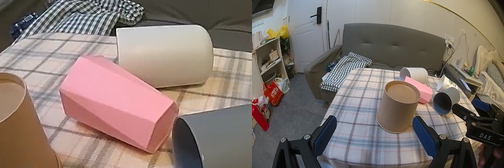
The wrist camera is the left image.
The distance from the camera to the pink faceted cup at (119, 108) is 233 mm.
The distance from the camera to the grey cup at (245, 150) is 178 mm.
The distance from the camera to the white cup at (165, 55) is 296 mm.
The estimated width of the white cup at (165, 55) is 66 mm.
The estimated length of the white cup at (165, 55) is 101 mm.
